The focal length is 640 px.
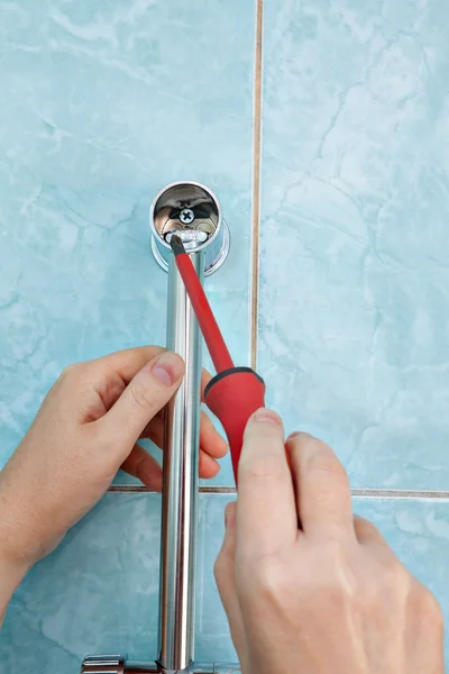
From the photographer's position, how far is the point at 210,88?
0.55 m

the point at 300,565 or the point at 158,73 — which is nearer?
the point at 300,565

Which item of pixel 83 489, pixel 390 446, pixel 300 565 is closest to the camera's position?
pixel 300 565

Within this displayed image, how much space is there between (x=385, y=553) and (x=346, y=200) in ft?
1.08

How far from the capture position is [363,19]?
0.56 meters

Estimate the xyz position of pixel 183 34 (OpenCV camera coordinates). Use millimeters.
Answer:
(-36, -265, 557)

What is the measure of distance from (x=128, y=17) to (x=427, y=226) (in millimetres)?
318

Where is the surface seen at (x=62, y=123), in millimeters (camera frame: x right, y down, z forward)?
(-141, -186, 552)

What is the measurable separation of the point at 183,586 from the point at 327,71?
17.0 inches

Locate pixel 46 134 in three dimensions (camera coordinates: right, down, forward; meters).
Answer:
(-0.15, -0.18, 0.55)

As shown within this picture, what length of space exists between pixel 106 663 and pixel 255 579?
21 centimetres

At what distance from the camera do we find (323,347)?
0.52 metres

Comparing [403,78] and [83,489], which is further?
[403,78]

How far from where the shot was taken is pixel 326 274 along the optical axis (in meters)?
0.53

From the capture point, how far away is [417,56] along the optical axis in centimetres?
55

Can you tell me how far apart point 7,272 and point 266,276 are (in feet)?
0.71

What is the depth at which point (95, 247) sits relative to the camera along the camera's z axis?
538 mm

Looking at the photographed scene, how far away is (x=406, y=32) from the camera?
556mm

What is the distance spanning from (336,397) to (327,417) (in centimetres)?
2

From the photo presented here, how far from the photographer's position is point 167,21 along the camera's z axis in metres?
0.56

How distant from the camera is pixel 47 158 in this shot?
548mm

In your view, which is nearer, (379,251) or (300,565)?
(300,565)

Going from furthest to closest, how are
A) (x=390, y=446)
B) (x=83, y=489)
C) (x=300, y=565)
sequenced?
(x=390, y=446), (x=83, y=489), (x=300, y=565)
